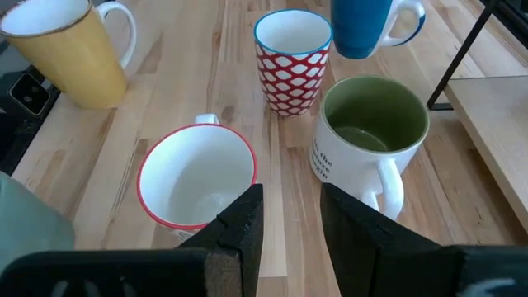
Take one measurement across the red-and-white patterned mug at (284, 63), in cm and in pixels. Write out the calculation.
Actual size ≈ 7.5 cm
Edge pixels: (258, 67), (327, 57)
Apparent size = √((327 − 258)² + (67 − 57)²) = 70 px
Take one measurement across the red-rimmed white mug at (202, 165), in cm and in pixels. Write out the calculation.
Actual size ≈ 8.3 cm
Edge pixels: (148, 213), (238, 134)
Apparent size = √((238 − 148)² + (213 − 134)²) = 120 px
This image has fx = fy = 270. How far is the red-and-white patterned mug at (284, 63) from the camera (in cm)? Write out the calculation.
Depth = focal length × actual size / apparent size = 270 × 7.5 / 70 = 28.9 cm
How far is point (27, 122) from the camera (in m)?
0.34
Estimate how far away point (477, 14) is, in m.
0.49
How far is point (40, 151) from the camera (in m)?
0.33
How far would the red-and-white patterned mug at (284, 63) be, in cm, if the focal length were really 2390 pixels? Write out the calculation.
Depth = focal length × actual size / apparent size = 2390 × 7.5 / 70 = 256.1 cm
